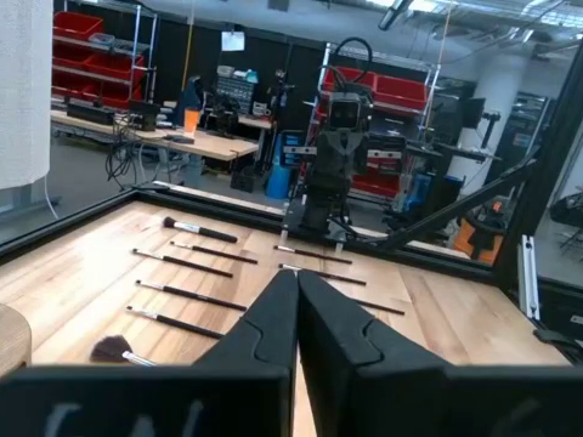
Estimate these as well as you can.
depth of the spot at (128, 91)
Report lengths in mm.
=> The camera is 4099 mm from the spot at (128, 91).
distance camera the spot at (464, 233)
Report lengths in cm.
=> I'd estimate 358.3 cm.
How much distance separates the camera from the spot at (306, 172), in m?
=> I'd estimate 0.715 m.
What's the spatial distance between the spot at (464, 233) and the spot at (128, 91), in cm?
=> Looks like 363.8 cm.
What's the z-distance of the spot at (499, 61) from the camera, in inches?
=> It's roughly 170.4 in from the lens.
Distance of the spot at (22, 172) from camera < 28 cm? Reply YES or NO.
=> YES.
